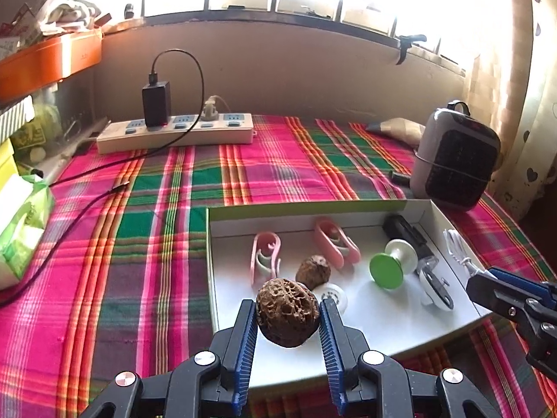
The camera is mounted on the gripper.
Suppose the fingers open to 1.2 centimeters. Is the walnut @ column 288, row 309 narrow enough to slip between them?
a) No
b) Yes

a

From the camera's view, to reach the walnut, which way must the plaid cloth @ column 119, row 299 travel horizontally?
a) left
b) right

b

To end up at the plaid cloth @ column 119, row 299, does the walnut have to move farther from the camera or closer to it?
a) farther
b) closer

a

